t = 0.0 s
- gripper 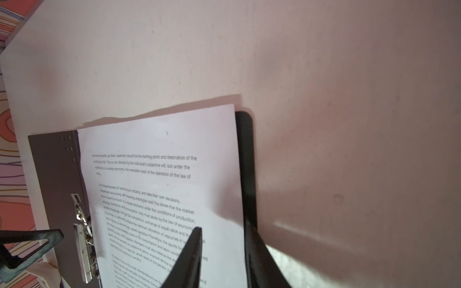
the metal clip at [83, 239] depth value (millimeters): 225
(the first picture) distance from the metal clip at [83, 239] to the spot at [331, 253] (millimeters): 298
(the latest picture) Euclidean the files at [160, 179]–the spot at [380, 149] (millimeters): 136
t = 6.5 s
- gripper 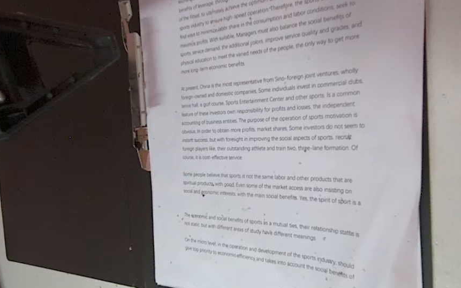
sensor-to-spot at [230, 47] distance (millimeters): 276
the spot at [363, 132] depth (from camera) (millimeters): 221
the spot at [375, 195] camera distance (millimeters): 217
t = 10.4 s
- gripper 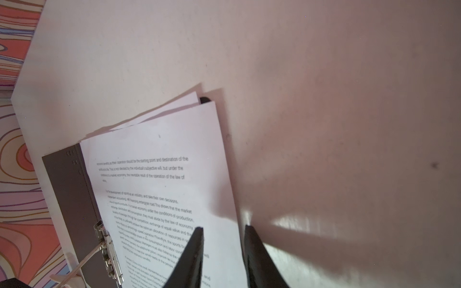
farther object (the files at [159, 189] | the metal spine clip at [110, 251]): metal spine clip
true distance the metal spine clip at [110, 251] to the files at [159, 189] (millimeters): 180
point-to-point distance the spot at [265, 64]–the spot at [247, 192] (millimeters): 64
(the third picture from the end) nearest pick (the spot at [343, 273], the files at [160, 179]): spot at [343, 273]
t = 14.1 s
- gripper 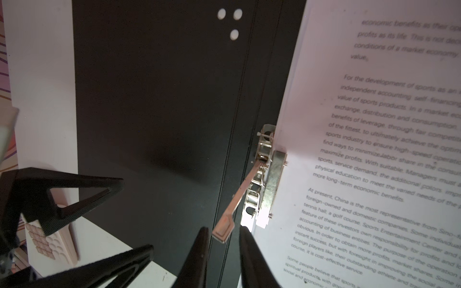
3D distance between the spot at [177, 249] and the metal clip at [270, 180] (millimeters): 148
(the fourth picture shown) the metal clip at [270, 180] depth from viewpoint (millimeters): 146
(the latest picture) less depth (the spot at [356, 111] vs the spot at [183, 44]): spot at [356, 111]
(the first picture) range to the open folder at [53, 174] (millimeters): 290
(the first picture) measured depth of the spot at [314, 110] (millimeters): 73
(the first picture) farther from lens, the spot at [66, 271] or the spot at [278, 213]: spot at [66, 271]
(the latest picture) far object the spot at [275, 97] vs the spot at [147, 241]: spot at [147, 241]
